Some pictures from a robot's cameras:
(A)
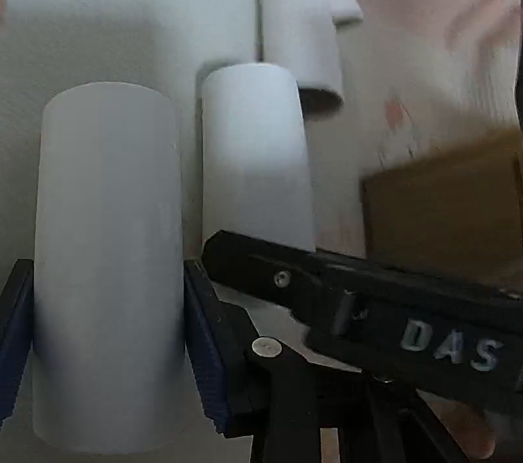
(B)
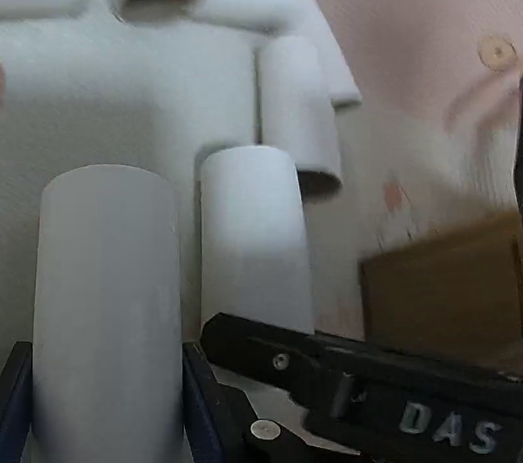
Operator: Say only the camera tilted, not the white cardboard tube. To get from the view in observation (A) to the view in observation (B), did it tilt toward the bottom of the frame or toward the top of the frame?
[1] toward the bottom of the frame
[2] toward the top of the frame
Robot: [2]
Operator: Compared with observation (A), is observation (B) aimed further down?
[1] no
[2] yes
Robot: [1]
